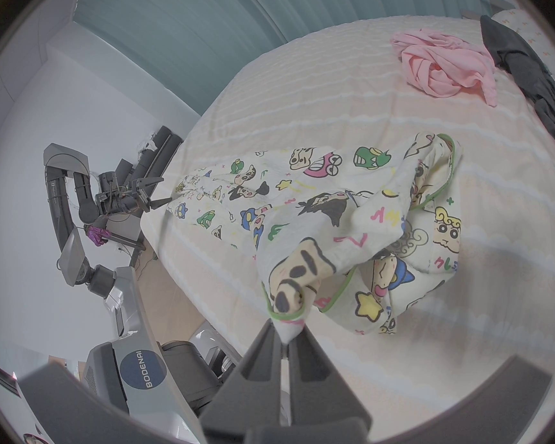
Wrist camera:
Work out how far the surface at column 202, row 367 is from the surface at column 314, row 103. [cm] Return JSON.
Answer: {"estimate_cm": 59.4}
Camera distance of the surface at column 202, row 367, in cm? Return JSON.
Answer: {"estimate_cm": 24.7}
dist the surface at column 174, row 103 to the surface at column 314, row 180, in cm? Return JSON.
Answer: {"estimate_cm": 265.5}
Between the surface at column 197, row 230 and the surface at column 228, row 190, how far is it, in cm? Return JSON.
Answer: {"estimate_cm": 12.9}
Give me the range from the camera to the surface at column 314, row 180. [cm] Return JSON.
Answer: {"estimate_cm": 19.8}
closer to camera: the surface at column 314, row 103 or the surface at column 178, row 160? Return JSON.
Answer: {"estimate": "surface at column 314, row 103"}
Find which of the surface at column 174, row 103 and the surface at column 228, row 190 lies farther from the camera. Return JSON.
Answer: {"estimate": "surface at column 174, row 103"}
